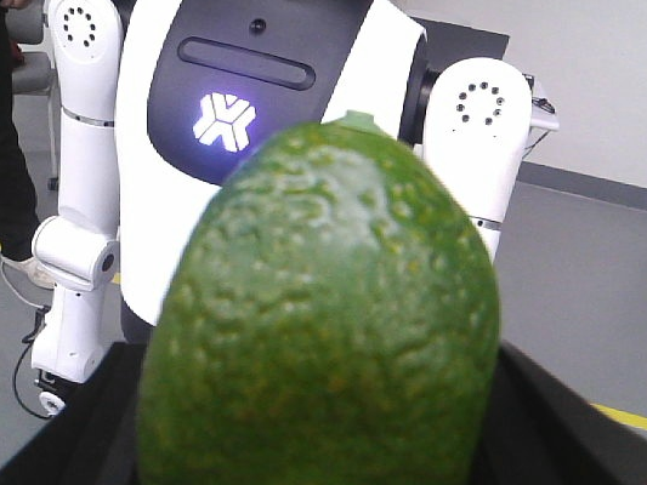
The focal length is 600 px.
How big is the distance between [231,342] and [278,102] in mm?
476

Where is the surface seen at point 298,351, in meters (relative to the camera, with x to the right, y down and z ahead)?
(-0.003, 0.014, 0.080)

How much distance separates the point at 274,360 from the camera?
0.080 m

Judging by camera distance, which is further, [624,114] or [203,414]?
[624,114]

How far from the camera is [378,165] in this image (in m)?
0.092

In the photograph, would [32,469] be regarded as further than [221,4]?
No

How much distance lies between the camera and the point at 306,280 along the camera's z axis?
82mm

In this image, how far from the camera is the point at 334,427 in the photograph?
0.082 meters

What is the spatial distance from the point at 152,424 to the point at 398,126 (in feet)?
1.654

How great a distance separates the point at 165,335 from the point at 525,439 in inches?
2.21

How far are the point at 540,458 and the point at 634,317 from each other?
8.797ft

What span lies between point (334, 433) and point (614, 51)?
344.2 centimetres

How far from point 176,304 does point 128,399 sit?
0.022 metres

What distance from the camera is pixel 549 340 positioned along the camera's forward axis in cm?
225.2

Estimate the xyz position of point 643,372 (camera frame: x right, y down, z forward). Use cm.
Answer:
(112.8, 45.9, 218.0)

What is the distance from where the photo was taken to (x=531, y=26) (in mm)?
3079

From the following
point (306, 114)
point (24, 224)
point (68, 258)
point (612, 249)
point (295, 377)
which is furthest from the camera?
point (612, 249)

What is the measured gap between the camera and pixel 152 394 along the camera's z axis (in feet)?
0.287

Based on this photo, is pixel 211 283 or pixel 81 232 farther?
pixel 81 232

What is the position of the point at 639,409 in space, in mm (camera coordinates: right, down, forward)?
(1024, 542, 2012)

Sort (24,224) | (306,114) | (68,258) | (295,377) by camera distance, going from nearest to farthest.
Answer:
(295,377)
(306,114)
(68,258)
(24,224)

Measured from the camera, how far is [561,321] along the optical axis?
92.91 inches

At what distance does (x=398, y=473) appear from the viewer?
8.6 centimetres
